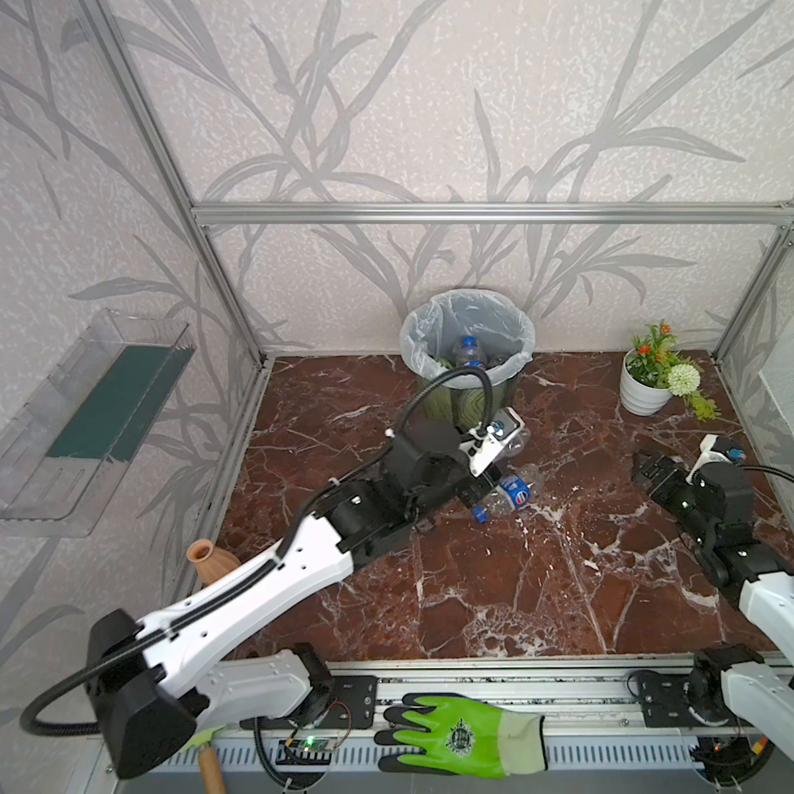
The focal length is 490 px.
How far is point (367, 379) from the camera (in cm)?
118.7
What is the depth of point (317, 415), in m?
1.118
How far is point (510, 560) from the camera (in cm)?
89.7
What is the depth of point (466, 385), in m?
0.828
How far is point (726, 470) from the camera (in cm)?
64.9
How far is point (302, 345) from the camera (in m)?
1.248
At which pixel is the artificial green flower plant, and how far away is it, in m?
(656, 357), 1.009 m
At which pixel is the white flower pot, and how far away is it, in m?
(641, 398), 1.053 m
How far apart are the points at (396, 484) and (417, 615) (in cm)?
42.3
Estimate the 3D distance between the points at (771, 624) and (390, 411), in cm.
81.0
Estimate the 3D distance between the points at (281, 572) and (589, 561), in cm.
60.8
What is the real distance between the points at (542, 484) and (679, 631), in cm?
34.5
